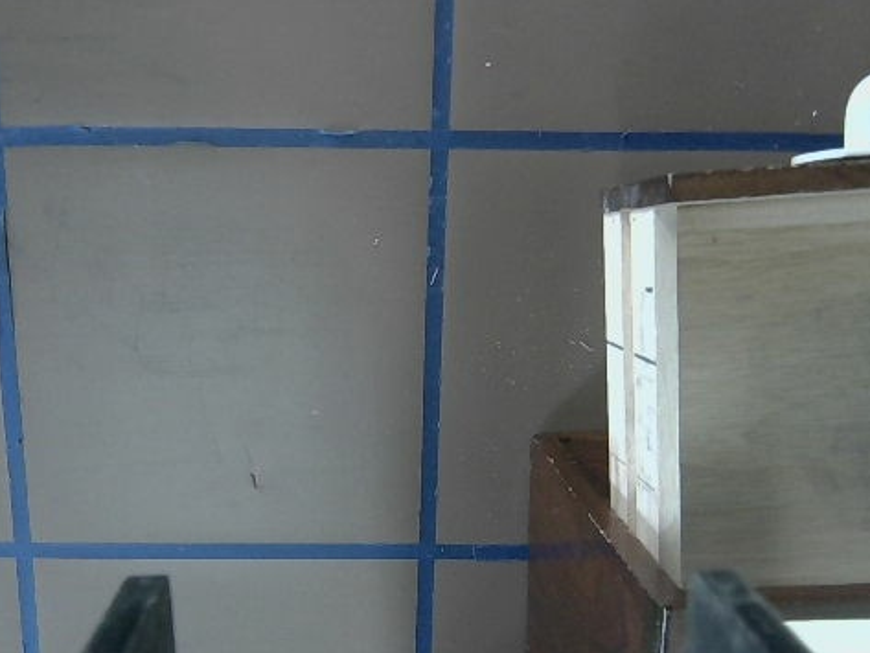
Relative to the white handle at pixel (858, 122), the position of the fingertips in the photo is lower.
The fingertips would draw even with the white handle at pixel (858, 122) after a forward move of 0.179 m.
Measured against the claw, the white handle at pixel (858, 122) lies right.
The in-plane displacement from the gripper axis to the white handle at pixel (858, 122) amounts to 0.162 m to the right and 0.096 m up.
